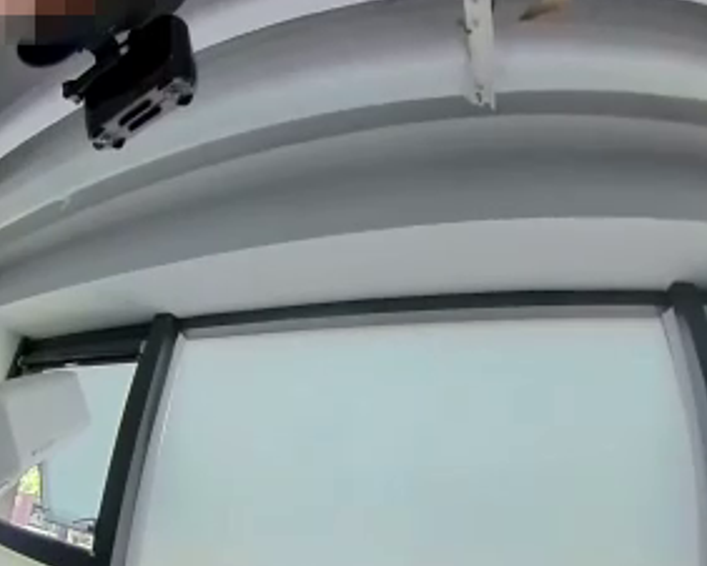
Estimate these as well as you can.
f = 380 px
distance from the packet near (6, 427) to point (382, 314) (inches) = 40.5
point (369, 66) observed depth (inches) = 31.9
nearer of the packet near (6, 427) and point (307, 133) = packet near (6, 427)
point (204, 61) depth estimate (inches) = 34.0
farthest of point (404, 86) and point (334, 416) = point (334, 416)
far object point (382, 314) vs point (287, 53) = point (382, 314)
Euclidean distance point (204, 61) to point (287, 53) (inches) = 8.3
